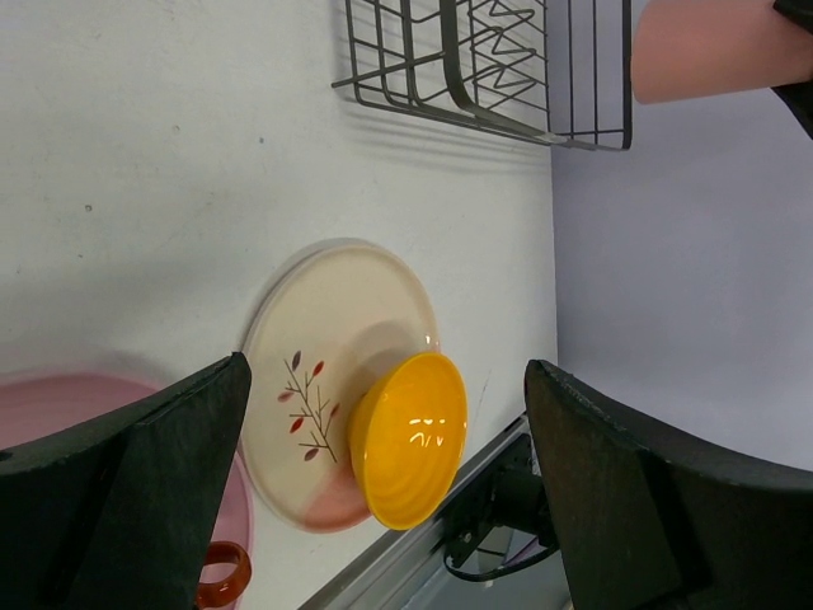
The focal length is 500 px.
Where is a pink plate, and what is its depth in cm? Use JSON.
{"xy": [38, 406], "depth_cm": 20.6}
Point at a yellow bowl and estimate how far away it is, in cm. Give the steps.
Position in the image: (408, 425)
Endpoints: (407, 360), (407, 528)
Size in the image = 528 - 360 = 168 px
Real size ≈ 12.0 cm
Distance = focal length × real size / size in the image = 500 × 12.0 / 168 = 35.7 cm
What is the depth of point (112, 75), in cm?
23.7
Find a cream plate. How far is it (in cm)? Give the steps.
Position in the image: (348, 314)
Endpoints: (273, 509), (380, 250)
Size in the image = √((380 - 273)² + (509 - 250)²) = 280 px
Real size ≈ 20.0 cm
Distance = focal length × real size / size in the image = 500 × 20.0 / 280 = 35.7 cm
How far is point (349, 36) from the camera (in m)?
0.352
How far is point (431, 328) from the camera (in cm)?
45.1
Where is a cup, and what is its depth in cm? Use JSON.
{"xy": [212, 591], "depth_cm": 22.9}
